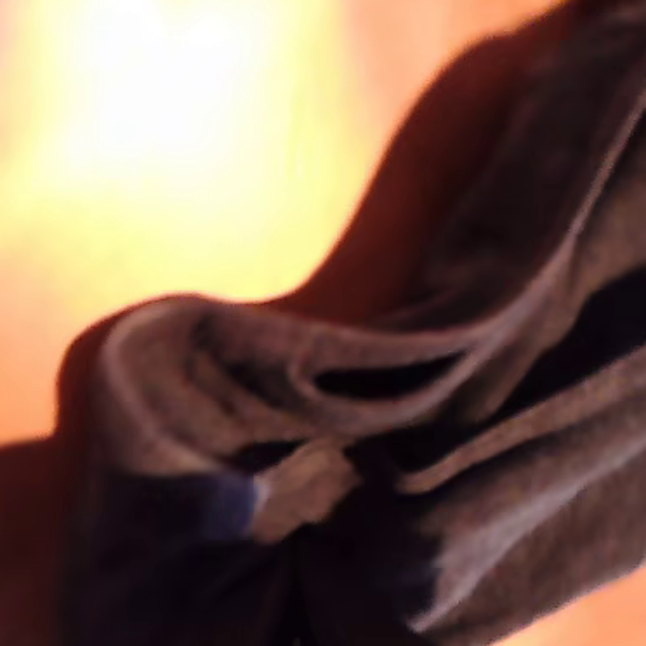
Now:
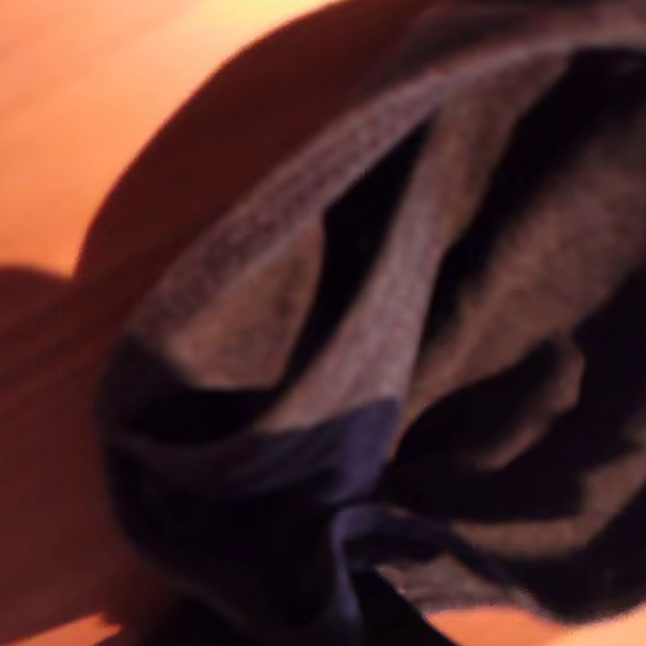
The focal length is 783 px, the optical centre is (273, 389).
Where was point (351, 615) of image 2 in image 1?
on the gripper
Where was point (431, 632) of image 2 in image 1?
on the gripper
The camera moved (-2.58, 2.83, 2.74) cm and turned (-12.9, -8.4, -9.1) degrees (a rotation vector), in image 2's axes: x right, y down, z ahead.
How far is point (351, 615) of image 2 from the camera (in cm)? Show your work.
Match in image 1: it moves with the camera, so can't triangulate
Depth ≈ 9.8 cm
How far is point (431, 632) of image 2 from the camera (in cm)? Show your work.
Match in image 1: it moves with the camera, so can't triangulate
Depth ≈ 9.4 cm
